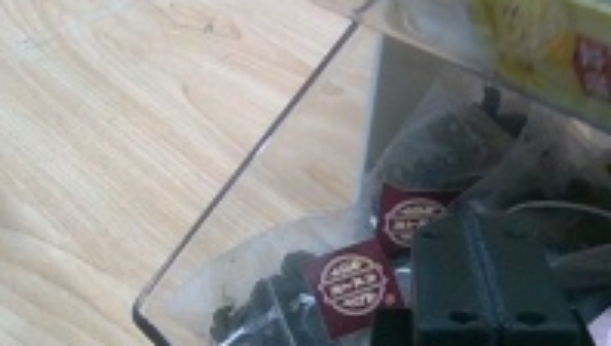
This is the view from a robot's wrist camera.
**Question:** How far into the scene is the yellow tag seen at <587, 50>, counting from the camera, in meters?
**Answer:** About 0.08 meters

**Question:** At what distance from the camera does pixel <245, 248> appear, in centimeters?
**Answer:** About 16 centimeters

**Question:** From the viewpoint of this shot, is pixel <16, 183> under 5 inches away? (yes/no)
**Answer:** No

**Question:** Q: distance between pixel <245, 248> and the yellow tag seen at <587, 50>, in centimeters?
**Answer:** About 10 centimeters

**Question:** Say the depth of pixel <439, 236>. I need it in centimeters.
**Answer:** About 11 centimeters

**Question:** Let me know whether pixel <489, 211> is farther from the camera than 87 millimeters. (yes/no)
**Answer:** Yes

